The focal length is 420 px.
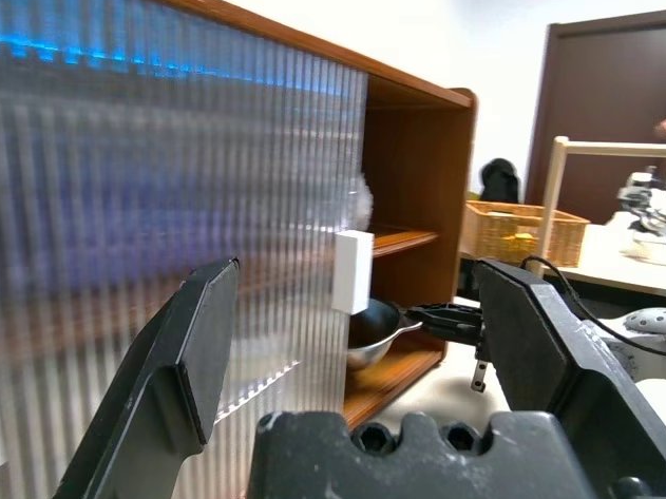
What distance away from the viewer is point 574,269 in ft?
3.18

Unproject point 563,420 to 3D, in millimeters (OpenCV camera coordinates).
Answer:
(41, 31, 72)

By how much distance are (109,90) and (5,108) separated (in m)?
0.04

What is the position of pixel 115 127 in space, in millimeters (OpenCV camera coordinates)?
(-104, -59, 193)

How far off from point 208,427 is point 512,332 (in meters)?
0.07

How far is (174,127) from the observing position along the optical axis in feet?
0.71

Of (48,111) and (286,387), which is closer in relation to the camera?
(48,111)

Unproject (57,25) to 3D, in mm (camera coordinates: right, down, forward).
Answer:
(-115, -93, 167)

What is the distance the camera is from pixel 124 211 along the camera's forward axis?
202 millimetres

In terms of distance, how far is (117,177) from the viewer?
198mm

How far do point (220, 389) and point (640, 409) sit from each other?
2.99 inches

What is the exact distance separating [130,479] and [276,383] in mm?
250

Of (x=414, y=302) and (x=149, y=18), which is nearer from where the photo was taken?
(x=149, y=18)

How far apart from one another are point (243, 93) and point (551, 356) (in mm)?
230

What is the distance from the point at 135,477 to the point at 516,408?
0.07 metres

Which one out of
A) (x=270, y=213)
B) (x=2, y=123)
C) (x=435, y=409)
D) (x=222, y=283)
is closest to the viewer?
(x=222, y=283)

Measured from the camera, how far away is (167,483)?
2.77 inches

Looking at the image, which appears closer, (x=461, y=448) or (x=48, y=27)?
(x=461, y=448)

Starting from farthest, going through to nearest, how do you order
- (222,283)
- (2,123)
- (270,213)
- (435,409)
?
(435,409), (270,213), (2,123), (222,283)

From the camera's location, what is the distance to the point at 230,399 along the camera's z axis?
0.875 ft

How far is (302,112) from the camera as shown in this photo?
286 mm

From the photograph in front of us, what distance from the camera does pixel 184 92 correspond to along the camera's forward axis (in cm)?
21.9

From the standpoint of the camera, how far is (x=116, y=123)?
0.19 m
